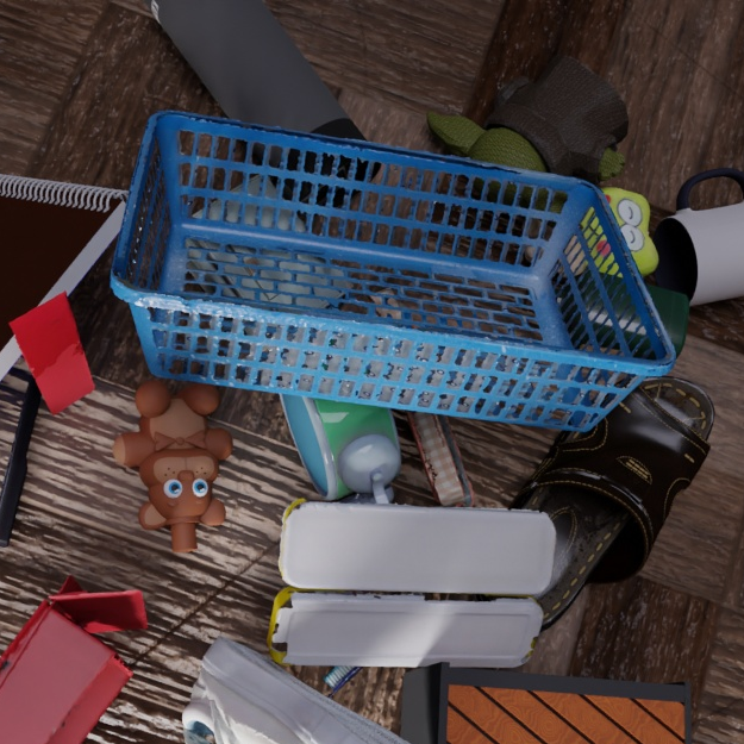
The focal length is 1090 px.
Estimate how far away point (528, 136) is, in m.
0.910
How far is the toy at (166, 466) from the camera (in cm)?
84.0
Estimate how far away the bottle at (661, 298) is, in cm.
92.2
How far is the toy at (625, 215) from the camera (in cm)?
95.1
